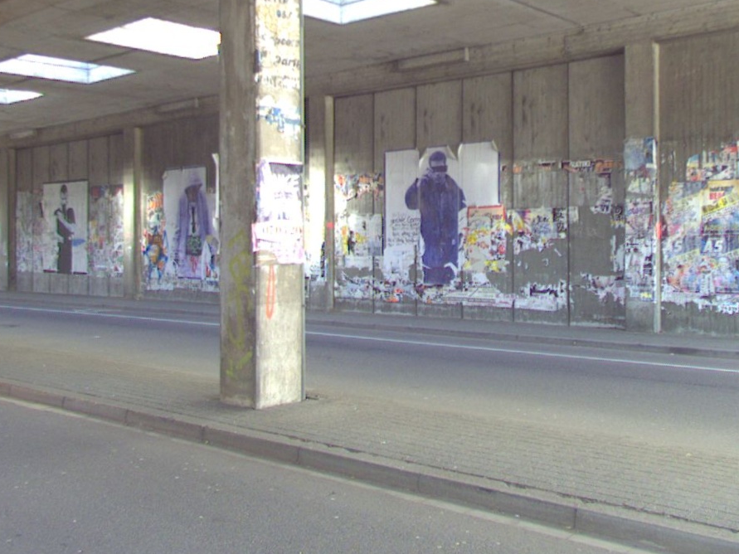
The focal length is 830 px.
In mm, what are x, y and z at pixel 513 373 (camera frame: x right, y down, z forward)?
(1655, 1069, 9565)

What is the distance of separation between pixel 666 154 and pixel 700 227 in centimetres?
124

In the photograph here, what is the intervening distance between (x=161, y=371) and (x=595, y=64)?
8.72 m

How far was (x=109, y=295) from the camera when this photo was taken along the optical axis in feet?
76.2

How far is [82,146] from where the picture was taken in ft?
78.8

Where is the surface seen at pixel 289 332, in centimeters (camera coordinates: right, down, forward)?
(-65, 44, 685)

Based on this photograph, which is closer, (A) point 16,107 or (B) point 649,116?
(B) point 649,116

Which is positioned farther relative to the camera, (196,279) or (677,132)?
(196,279)

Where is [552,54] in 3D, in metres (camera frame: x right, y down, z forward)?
(3.10, -3.67, 13.80)

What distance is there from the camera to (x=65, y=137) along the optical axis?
2409 centimetres

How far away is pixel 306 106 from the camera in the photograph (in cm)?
703

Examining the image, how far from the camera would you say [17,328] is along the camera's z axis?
1578cm

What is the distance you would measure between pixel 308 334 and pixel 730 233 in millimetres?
7844

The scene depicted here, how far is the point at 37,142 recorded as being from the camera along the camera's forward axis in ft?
82.7

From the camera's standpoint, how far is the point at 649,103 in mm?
12775

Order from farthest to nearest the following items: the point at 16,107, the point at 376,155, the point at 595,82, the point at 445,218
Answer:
the point at 16,107 > the point at 376,155 > the point at 445,218 > the point at 595,82

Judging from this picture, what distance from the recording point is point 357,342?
13.2 meters

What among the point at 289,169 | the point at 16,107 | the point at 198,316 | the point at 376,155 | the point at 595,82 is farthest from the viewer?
the point at 16,107

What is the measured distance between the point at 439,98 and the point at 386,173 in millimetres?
1867

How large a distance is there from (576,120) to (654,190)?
191cm

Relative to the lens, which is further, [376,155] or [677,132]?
[376,155]

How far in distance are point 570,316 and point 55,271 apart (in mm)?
17133

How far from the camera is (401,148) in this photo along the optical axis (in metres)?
16.3
